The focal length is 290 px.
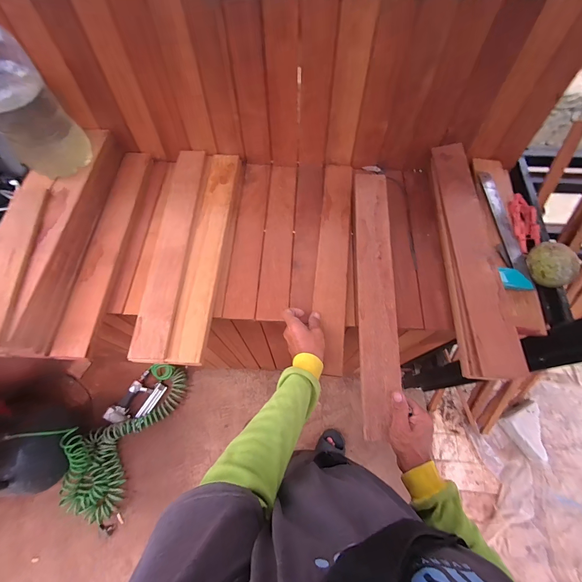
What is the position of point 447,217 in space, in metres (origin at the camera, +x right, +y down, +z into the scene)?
(0.320, -0.151, 0.601)

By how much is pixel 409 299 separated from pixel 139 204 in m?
0.642

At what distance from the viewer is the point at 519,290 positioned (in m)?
0.559

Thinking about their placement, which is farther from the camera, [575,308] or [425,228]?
[575,308]

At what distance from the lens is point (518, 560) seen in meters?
1.043

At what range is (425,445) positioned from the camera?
1.379 ft

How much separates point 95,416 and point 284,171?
133.6 cm

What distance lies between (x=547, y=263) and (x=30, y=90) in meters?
0.975

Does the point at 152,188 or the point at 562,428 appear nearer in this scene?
the point at 152,188

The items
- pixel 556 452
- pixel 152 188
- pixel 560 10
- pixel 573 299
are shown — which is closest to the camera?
pixel 560 10

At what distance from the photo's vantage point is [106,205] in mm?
671

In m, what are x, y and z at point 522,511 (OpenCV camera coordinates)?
(0.867, 0.827, 1.098)

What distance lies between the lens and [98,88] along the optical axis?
62.7 cm

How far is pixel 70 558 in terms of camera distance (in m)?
1.107

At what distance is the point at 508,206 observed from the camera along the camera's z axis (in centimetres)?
63.5

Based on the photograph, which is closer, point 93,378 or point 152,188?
point 152,188

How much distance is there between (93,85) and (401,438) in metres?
0.892

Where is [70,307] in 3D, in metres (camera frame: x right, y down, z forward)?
(-0.431, 0.032, 0.571)

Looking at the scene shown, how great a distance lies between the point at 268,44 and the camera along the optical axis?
54.2cm

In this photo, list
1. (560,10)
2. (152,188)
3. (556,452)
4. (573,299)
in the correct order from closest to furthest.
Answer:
(560,10)
(152,188)
(573,299)
(556,452)

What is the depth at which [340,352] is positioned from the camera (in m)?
0.547

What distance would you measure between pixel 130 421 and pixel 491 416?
1513 millimetres

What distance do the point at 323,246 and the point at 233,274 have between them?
204mm
